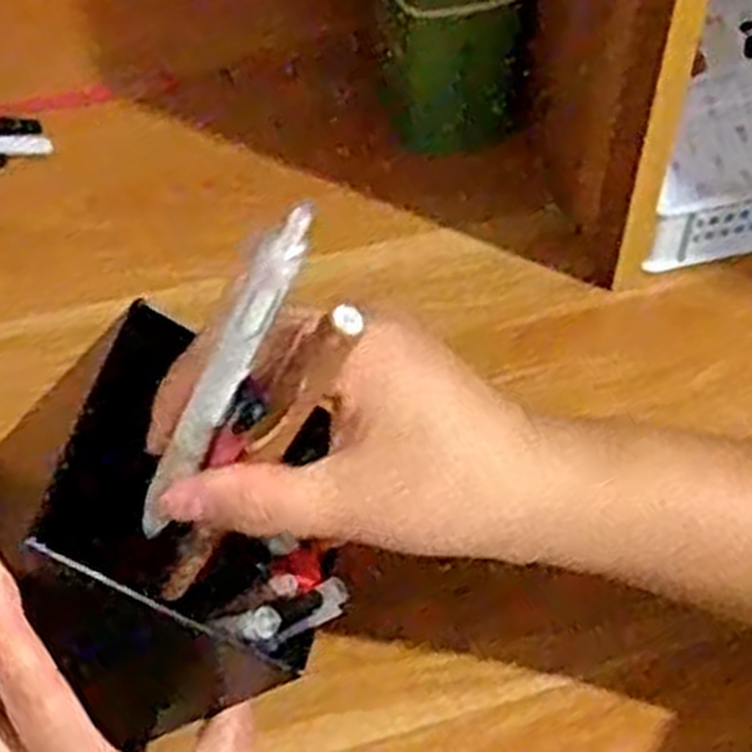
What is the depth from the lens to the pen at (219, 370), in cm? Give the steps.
Edges: (308, 203), (143, 533)
Actual size parallel to the image plane ~ 10.2 cm
Size in the image = sqrt((308 - 143)**2 + (533 - 203)**2) = 369 px
Focal length ~ 1150 px
Depth = focal length * actual size / size in the image = 1150 * 10.2 / 369 = 31.8 cm
